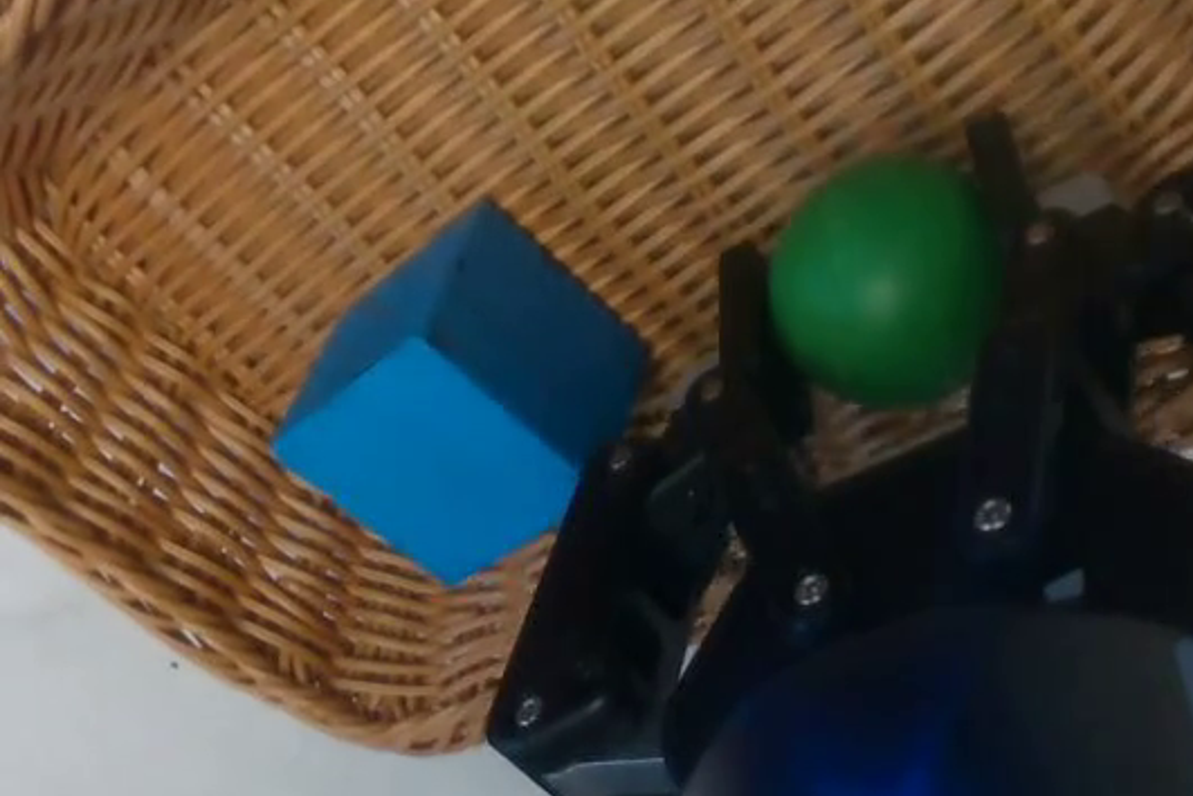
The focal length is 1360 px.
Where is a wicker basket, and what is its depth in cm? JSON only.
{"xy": [272, 68], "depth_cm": 28.5}
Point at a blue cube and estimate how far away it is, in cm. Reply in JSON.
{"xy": [457, 403], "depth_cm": 26.2}
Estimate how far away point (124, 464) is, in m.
0.322
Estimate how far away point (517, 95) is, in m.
0.280
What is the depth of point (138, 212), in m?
0.312
